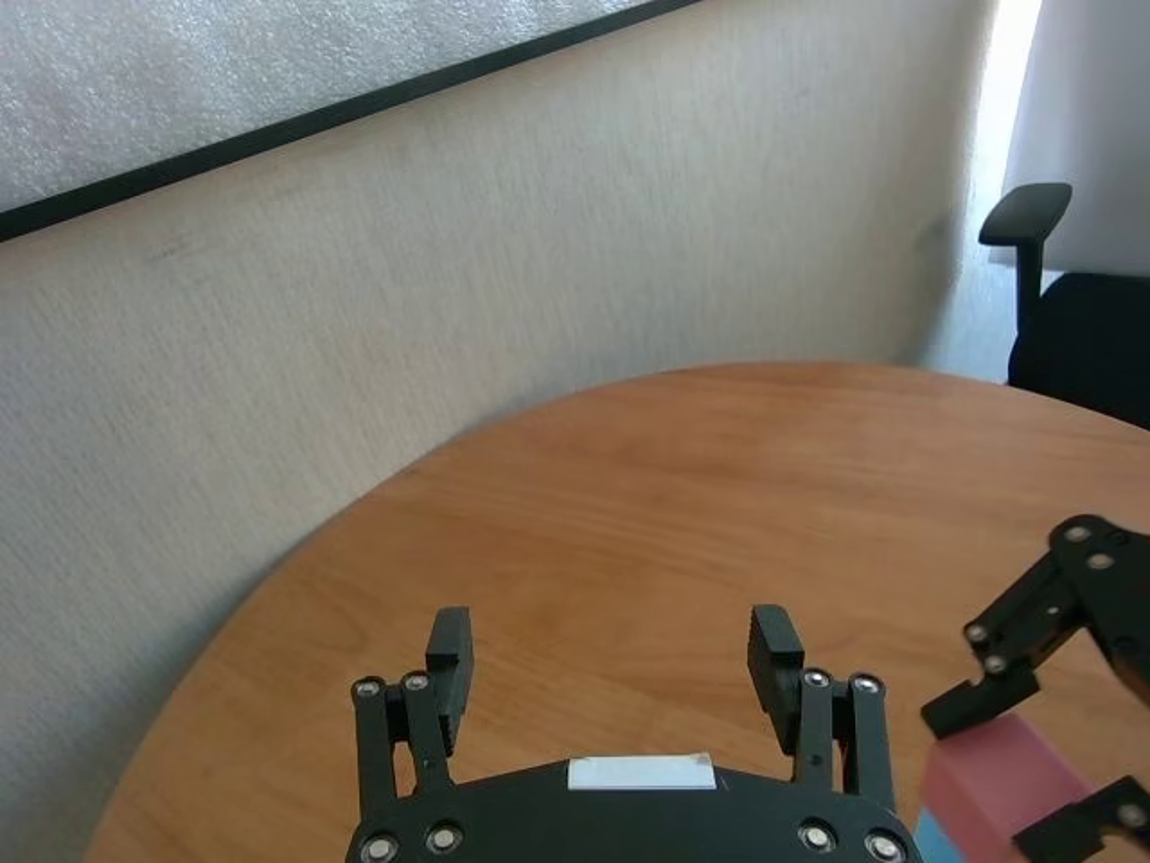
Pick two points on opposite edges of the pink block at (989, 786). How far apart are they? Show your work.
Real span ~ 3.8 cm
Endpoints: (941, 826), (1046, 741)
Span in the image = sqrt((1046 - 941)**2 + (826 - 741)**2) = 135 px
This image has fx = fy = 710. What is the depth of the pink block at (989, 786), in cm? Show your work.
Depth = focal length * real span / span in the image = 710 * 3.8 / 135 = 20.0 cm
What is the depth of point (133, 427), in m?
0.400
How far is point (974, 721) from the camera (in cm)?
20.3
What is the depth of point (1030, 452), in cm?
40.0
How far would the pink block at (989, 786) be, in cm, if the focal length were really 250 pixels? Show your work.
Depth = focal length * real span / span in the image = 250 * 3.8 / 135 = 7.0 cm
